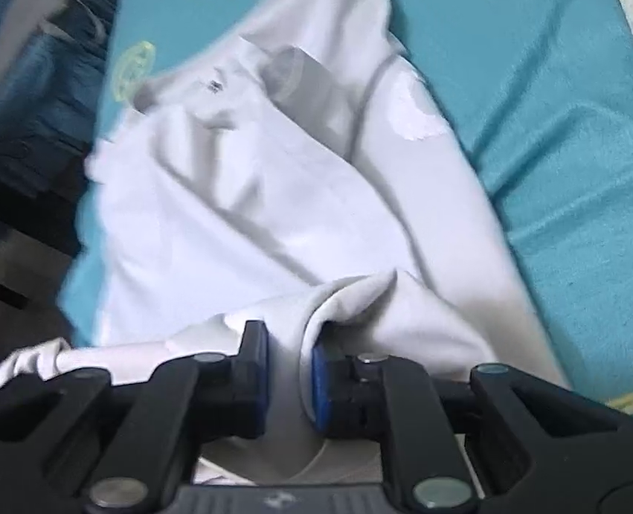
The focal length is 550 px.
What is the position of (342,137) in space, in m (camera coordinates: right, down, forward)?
(0.014, -0.062, 0.285)

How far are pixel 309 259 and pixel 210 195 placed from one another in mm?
76

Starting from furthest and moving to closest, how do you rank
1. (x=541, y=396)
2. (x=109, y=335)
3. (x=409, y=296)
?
1. (x=109, y=335)
2. (x=409, y=296)
3. (x=541, y=396)

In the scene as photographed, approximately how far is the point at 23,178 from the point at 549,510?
1195mm

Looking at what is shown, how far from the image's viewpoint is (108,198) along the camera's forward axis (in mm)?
367

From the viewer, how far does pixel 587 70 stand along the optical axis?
236 millimetres

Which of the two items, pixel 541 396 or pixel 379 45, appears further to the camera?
pixel 379 45

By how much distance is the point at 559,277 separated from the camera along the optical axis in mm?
210

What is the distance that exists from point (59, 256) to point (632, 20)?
4.781ft

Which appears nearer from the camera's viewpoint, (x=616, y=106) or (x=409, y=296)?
(x=409, y=296)

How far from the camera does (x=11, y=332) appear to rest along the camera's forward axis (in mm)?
1406

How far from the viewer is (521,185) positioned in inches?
9.23

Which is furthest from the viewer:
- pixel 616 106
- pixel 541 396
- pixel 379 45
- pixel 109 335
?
pixel 109 335

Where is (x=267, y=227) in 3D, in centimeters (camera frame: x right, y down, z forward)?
(-2.6, -1.6, 29.2)

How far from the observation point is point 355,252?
0.258 meters

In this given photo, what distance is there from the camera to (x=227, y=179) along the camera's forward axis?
31.2 cm

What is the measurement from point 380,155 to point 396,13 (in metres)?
0.123

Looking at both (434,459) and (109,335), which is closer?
(434,459)

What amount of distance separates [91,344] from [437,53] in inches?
12.43

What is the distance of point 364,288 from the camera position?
141 millimetres

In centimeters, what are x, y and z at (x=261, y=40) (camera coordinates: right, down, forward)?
(-3.5, -14.0, 33.9)

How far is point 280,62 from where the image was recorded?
0.266 m

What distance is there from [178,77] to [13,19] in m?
0.887
